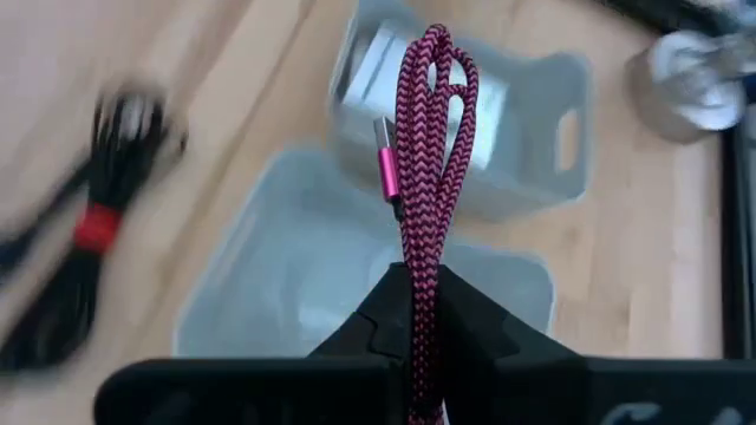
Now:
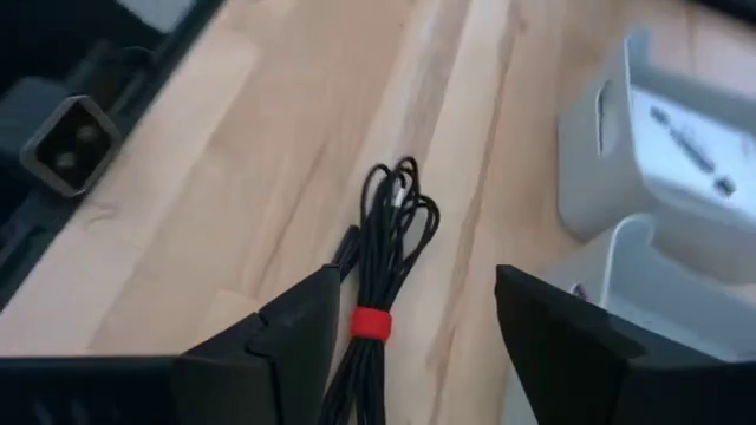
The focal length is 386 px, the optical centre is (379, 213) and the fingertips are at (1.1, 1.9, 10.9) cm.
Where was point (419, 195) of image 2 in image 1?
[162, 124]
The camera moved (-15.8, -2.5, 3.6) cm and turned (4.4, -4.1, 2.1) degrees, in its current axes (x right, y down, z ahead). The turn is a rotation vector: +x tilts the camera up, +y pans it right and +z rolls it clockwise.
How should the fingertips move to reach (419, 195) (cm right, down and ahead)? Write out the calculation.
Same point in image 1: (162, 124)
Lens distortion: small
With the camera's turn undone = (162, 124) rotated by (-4.4, 4.1, -2.1) degrees = (197, 164)
Disparity in x = 197 - 419 = -222 px
Pixels from centre = 197 - 379 = -182 px
Depth = (focal length · move right - pixels from centre · move ahead) / disparity = (386 · (-15.8) - (-182) · 3.6) / (-222) = (-6098.8 - (-655.2)) / (-222) = -5443.6 / (-222) = 24.5 cm
Right of the camera = (x - centre x) · depth / focal length = (419 - 379) · 24.5 / 386 = 2.5 cm
Down from the camera = (y - centre y) · depth / focal length = (195 - 213) · 24.5 / 386 = -1.1 cm
Offset = (right, down, depth) - fingertips = (2.5, -1.1, 24.5) - (1.1, 1.9, 10.9) = (1.4, -3.0, 13.6) cm
Between the fingers? no
